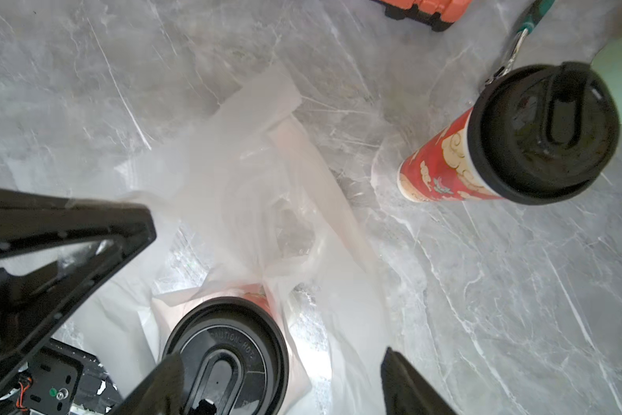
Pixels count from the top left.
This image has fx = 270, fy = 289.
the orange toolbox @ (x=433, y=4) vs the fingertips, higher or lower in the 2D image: Higher
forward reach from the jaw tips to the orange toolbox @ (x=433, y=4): 0.324 meters
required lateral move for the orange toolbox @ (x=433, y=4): Right
